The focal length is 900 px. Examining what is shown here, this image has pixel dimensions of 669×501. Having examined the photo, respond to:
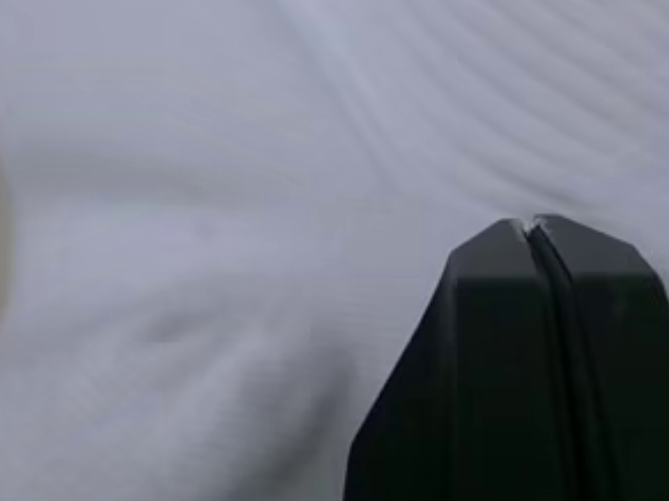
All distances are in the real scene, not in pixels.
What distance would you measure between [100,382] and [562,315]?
0.172ft

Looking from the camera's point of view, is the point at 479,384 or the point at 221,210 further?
the point at 221,210

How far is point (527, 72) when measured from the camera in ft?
0.353

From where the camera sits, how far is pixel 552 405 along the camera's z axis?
0.063 m

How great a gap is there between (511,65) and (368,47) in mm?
20

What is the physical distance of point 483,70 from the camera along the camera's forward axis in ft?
0.361

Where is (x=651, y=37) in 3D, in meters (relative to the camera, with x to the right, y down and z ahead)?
(0.038, -0.026, 0.103)

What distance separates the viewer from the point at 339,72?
117 millimetres

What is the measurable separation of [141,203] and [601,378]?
6.9cm

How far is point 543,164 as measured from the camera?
0.103 meters

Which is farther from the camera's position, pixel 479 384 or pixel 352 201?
pixel 352 201

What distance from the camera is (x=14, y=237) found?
0.123 metres

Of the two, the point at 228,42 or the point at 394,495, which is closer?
the point at 394,495

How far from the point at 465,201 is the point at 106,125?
50 mm

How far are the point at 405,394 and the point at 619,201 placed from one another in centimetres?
4.2

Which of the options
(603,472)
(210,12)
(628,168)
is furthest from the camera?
(210,12)

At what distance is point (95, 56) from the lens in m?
0.129

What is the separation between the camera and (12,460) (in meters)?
0.102

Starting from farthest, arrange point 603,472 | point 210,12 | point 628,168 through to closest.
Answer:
point 210,12
point 628,168
point 603,472

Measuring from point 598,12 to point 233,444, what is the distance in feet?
0.218

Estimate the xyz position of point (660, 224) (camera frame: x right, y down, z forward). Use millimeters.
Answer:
(35, -3, 94)

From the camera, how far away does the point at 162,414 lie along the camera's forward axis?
0.093m

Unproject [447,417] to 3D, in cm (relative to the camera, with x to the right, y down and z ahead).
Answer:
(0.8, 1.2, 6.4)
